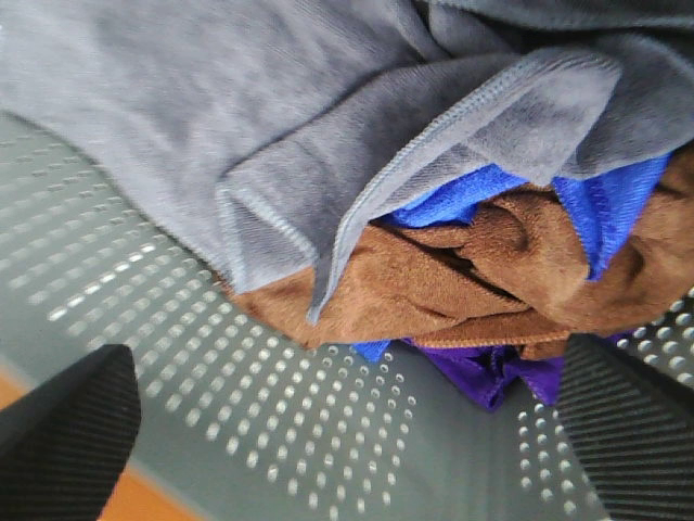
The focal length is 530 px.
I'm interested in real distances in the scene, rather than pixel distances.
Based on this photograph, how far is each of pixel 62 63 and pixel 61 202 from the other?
0.069m

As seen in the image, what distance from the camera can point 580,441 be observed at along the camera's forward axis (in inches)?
4.45

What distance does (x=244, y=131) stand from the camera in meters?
0.259

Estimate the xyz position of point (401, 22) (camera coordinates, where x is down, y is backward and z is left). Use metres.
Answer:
(-0.088, -0.220, -0.023)

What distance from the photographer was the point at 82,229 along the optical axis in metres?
0.274

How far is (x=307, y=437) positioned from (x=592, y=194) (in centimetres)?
17.0

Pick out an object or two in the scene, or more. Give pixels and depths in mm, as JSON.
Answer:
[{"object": "brown cloth", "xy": [434, 283], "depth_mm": 271}, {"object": "grey perforated basket", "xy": [271, 434], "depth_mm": 253}, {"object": "blue cloth", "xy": [607, 207], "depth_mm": 212}, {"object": "grey-lavender towel", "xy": [271, 109], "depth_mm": 253}, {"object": "purple cloth", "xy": [488, 375], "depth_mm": 305}]

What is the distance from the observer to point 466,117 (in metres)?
0.190

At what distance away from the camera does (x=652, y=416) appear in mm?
90

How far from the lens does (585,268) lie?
8.66 inches

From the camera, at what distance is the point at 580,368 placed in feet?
0.367

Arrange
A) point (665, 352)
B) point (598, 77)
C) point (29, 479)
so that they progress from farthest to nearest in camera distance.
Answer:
point (665, 352) > point (598, 77) > point (29, 479)

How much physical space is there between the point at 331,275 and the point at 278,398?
3.19 inches

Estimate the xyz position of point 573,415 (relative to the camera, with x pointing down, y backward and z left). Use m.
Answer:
(0.038, -0.116, -0.049)

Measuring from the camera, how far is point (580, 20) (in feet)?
0.661

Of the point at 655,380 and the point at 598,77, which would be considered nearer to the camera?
the point at 655,380

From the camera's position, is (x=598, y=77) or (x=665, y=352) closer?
(x=598, y=77)

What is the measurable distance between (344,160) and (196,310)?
0.110 metres
